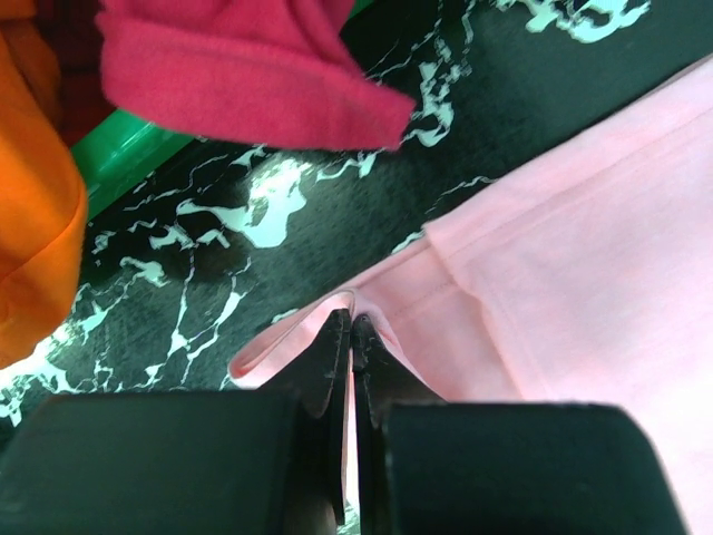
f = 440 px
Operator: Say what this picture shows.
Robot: A dark gripper pinches the edge of a light pink piece of fabric on a black, white-veined marble-patterned surface, with orange and deep pink cloth nearby.
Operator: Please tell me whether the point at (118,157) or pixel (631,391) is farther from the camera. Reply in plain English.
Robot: In terms of distance to the camera, between the point at (118,157) and pixel (631,391) the larger belongs to pixel (631,391).
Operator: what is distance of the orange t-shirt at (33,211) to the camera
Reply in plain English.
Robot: In this image, the depth of the orange t-shirt at (33,211) is roughly 111 mm.
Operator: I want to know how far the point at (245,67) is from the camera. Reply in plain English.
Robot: The estimated depth of the point at (245,67) from the camera is 108 mm.
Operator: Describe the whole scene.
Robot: A black two-fingered gripper reaches in from the bottom and holds a fold of light pink cloth that spreads across the right side. The surface underneath is black with white marble-like veins. At the upper left, orange, dark red and deep pink fabrics hang over the edge of something green and plastic-looking.
